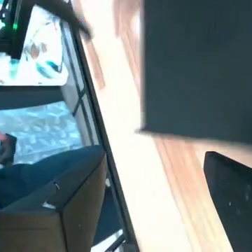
For a straight-on approach to the dark jewel case located at column 251, row 70, shift the end effector 2 inches right and 2 inches up.
